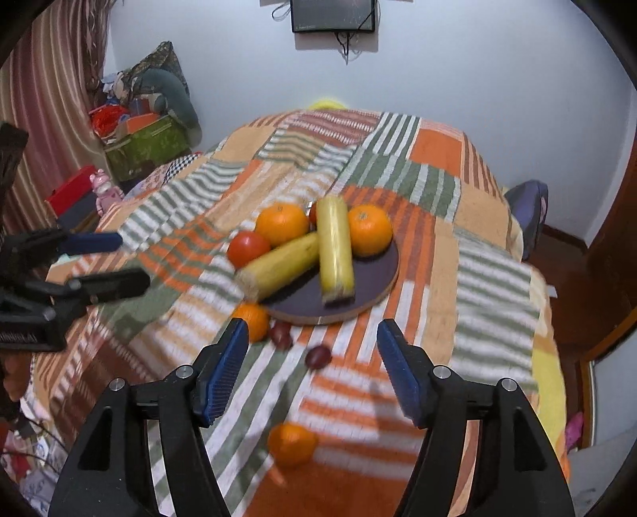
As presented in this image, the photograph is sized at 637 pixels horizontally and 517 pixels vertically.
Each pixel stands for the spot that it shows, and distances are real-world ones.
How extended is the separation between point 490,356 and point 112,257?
21.10 inches

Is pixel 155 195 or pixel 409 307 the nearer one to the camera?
pixel 409 307

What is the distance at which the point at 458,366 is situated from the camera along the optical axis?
18.9 cm

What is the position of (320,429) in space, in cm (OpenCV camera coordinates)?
(0.7, 12.7, 15.9)

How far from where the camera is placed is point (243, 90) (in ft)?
3.685

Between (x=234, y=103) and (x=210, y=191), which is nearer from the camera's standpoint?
(x=210, y=191)

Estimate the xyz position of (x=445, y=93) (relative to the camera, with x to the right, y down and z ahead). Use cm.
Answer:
(66.0, -84.2, 86.1)

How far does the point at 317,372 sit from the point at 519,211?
1.347m

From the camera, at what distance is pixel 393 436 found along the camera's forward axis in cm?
14.6

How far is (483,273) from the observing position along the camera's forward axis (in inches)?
10.10

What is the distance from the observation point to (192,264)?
12.01 inches

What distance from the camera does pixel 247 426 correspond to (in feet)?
0.533

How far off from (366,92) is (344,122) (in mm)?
739

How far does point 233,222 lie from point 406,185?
0.287 meters

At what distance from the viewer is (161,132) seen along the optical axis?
1.148 metres

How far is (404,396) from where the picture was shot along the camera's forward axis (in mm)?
74

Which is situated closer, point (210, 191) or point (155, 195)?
point (155, 195)

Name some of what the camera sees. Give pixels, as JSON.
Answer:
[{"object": "striped curtain", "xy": [43, 99]}]
